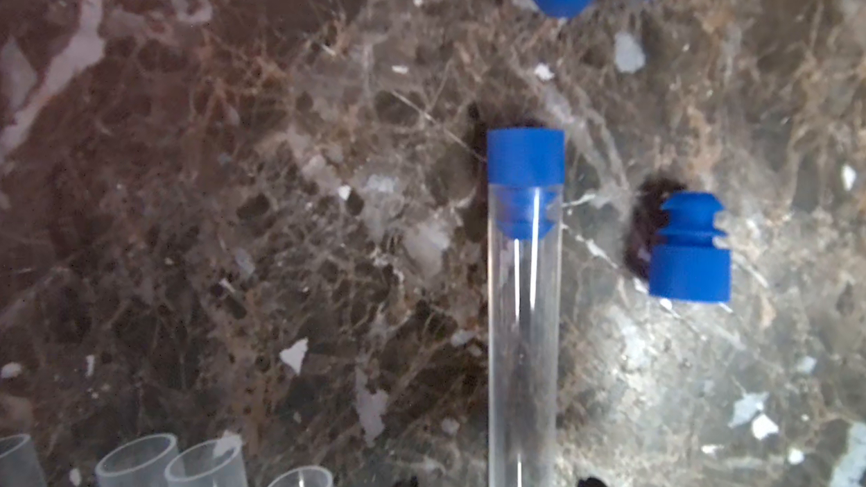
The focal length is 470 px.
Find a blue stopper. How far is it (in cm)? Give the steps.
Location: (688, 267)
Edges: (657, 242), (728, 249)
Apparent size = √((728 − 657)² + (249 − 242)²) = 71 px
Real size ≈ 1.3 cm
Distance = focal length × real size ÷ apparent size = 470 × 1.3 ÷ 71 = 8.6 cm
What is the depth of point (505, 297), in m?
0.106
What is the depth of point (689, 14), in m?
0.097
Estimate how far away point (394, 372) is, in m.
0.111
